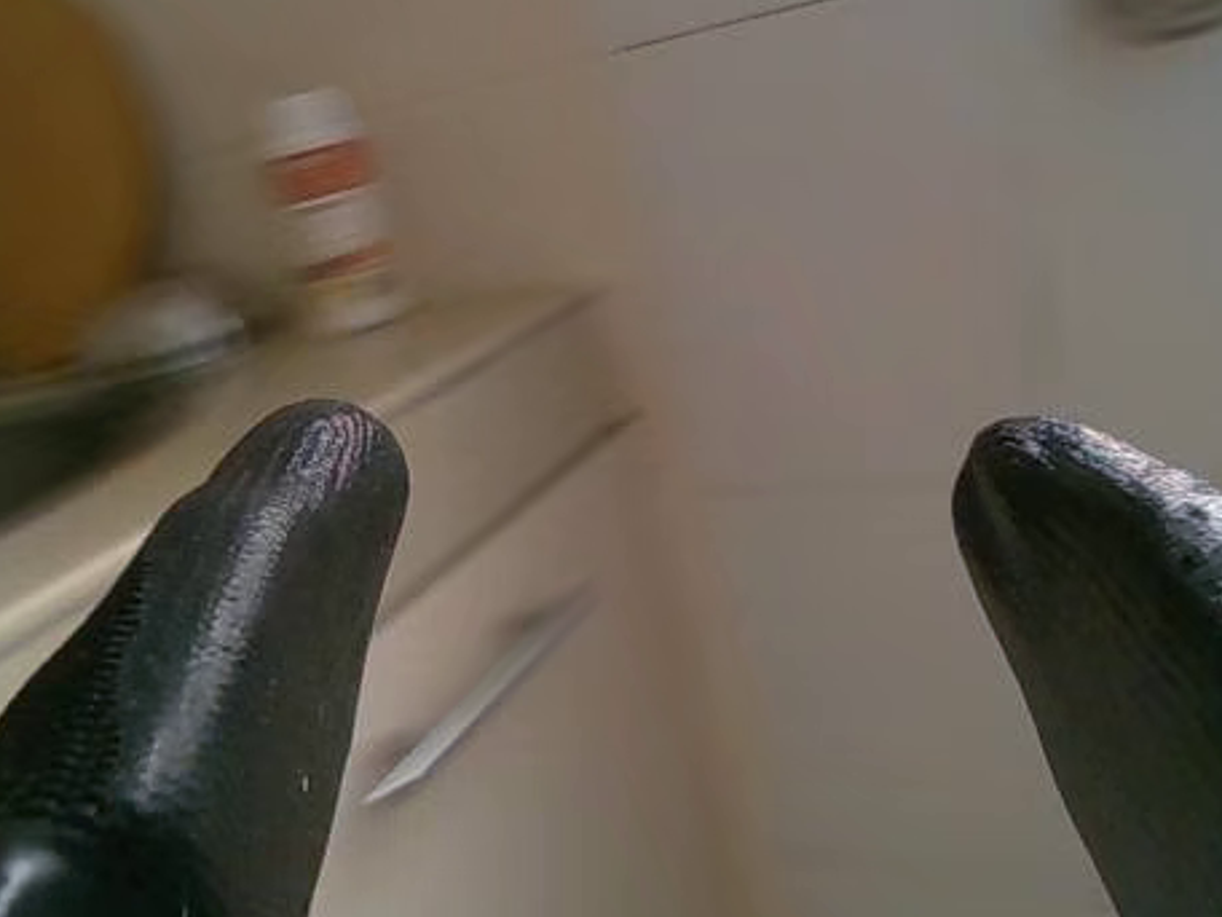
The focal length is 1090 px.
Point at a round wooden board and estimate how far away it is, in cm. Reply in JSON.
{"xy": [14, 105], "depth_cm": 79.2}
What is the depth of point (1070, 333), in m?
0.516
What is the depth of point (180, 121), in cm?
76.6
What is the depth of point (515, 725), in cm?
53.3
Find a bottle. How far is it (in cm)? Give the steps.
Location: (320, 159)
Opposite edges: (287, 222), (381, 199)
Apparent span = sqrt((381 - 287)**2 + (222 - 199)**2) = 97 px
Real span ~ 5.6 cm
Depth = focal length * real span / apparent span = 1090 * 5.6 / 97 = 62.9 cm
